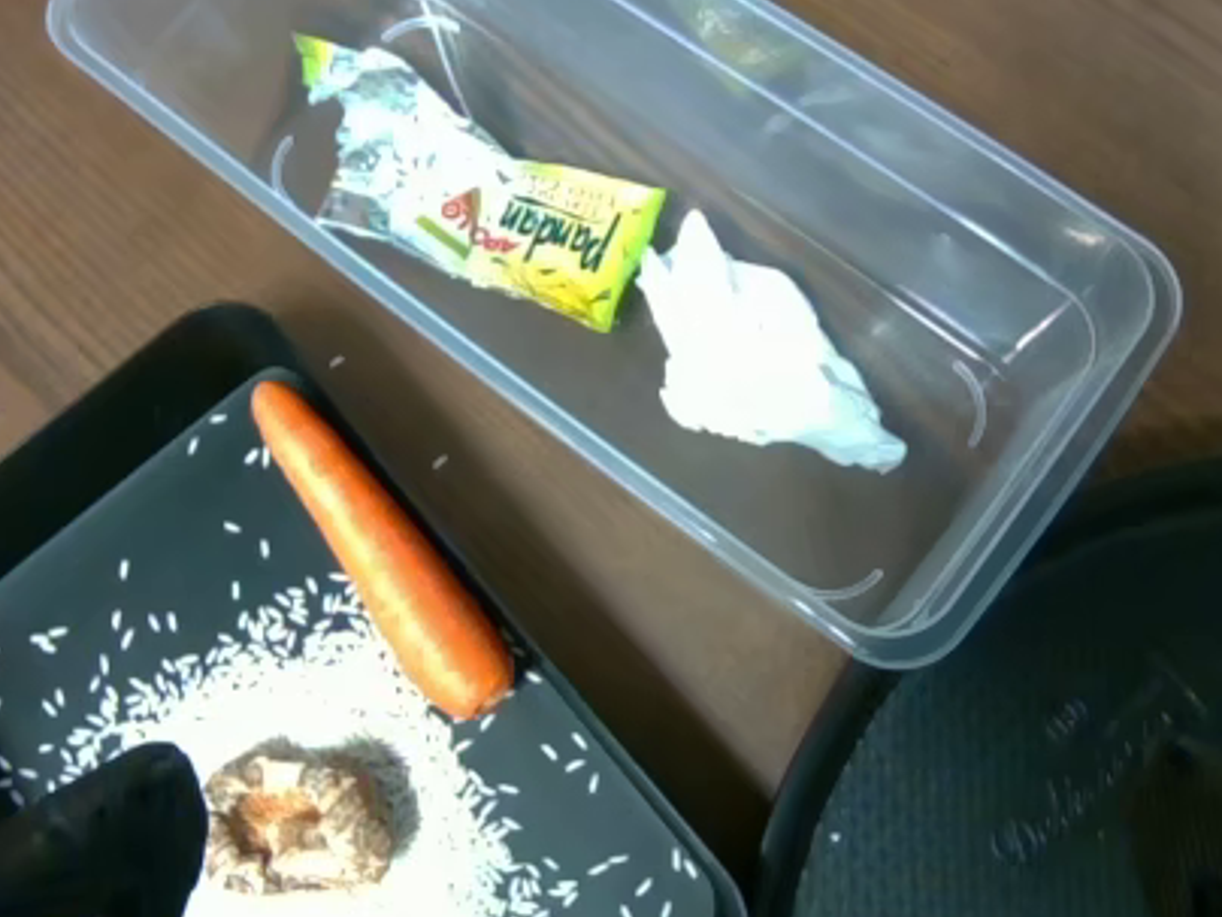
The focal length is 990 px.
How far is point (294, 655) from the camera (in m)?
0.330
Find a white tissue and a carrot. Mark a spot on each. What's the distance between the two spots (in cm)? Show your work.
White tissue: at (766, 367), depth ≈ 31.6 cm
Carrot: at (385, 549), depth ≈ 31.8 cm
Difference across the image ≈ 13.6 cm
Depth difference = 31.8 − 31.6 = 0.2 cm
Distance = √(difference across the image² + depth difference²) = √(13.6² + 0.2²) = 13.6 cm
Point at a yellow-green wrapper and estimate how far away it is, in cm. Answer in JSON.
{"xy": [524, 213], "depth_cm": 35.0}
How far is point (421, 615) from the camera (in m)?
0.310
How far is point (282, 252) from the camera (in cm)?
37.6
